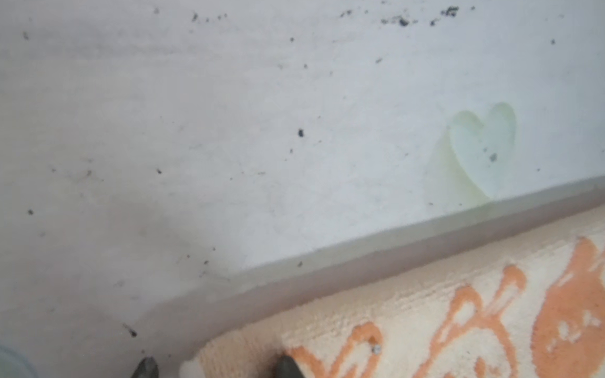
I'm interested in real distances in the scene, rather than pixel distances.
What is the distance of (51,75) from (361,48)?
0.091m

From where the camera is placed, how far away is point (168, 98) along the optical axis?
0.089 metres

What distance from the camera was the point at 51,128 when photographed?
0.244ft

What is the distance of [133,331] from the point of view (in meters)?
0.088

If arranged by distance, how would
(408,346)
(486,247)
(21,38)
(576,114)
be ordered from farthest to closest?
(576,114) → (486,247) → (408,346) → (21,38)

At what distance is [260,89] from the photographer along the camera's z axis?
0.335 feet

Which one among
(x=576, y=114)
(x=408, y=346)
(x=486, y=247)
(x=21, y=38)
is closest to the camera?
(x=21, y=38)

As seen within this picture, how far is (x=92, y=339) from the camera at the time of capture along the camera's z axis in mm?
83

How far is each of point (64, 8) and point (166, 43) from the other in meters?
0.026

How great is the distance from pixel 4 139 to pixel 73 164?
1.6 centimetres

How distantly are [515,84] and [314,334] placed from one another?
118 mm

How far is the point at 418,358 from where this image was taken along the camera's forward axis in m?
0.130

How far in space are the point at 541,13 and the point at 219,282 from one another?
15.5 centimetres

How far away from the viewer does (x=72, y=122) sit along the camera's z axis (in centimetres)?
7.7

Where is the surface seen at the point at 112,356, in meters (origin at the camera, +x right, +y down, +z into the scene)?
(-0.050, 0.042, 0.086)

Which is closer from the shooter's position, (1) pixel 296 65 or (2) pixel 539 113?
(1) pixel 296 65

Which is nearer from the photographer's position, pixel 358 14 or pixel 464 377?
pixel 358 14

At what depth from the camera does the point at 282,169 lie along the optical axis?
0.108 meters

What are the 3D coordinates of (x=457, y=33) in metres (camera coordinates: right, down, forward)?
(0.051, -0.051, 0.139)

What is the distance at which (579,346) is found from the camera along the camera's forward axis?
0.581ft

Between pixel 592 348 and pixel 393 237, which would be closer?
pixel 393 237

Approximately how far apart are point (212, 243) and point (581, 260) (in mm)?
148

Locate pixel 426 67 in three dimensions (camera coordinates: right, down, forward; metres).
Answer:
(0.040, -0.039, 0.133)
